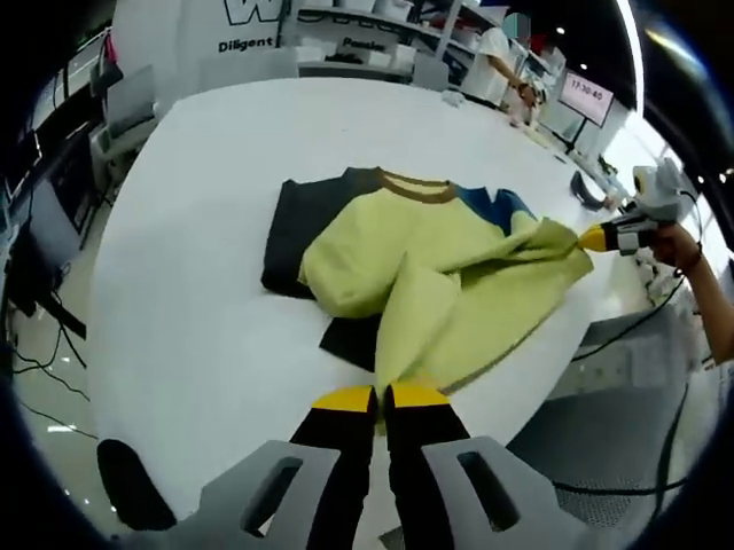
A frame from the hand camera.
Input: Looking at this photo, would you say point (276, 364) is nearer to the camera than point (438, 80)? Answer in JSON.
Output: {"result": true}
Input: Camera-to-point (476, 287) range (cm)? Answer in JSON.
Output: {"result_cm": 23.3}
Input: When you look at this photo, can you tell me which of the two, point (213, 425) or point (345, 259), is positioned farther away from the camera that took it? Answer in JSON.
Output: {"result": "point (345, 259)"}
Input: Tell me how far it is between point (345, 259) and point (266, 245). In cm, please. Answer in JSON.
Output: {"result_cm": 7.9}
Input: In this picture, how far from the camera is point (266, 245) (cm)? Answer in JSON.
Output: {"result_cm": 21.4}
